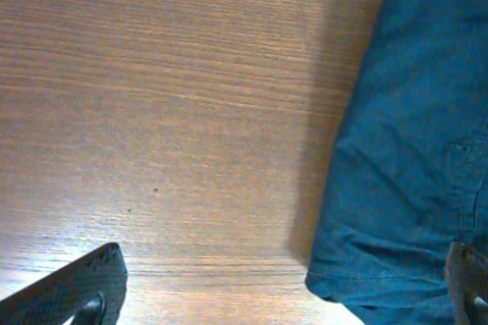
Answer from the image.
Input: How far apart are the fingertips and the fabric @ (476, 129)? Use a full sentence.
Output: The distance from the fingertips to the fabric is 8.3 inches.
